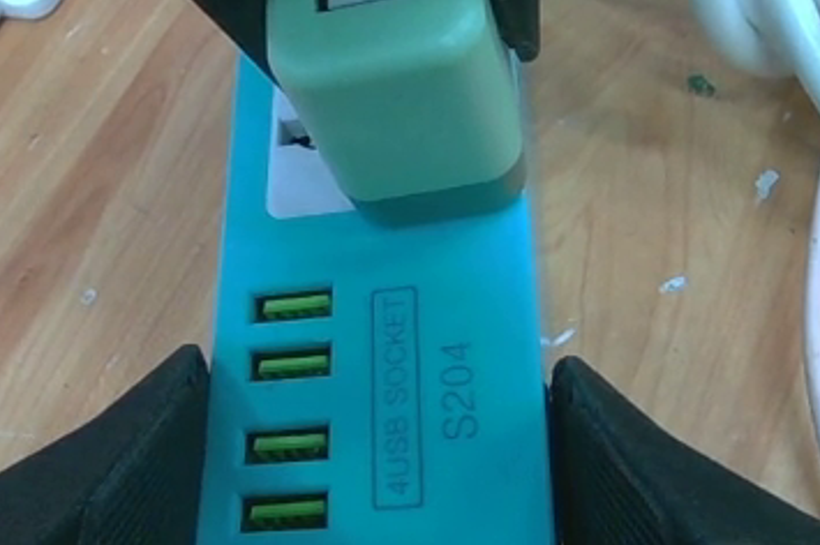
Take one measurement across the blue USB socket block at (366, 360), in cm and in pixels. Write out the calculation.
True size ≈ 4.6 cm
Edges: (213, 360), (541, 360)
Apparent size = 541 - 213 = 328 px
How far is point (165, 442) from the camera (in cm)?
11.3
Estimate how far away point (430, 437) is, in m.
0.13
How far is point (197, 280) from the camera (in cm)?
19.4
